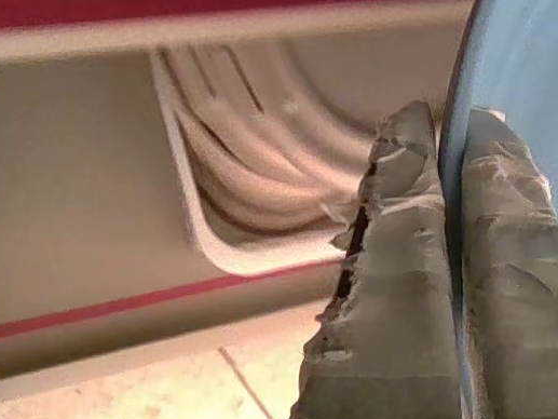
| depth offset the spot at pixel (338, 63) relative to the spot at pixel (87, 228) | -28.8 centimeters |
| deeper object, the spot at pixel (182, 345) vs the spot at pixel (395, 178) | the spot at pixel (182, 345) |
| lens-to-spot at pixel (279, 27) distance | 15.6 centimeters |
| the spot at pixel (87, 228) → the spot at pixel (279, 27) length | 41.6 centimeters |
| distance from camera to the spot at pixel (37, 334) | 53.2 centimeters |
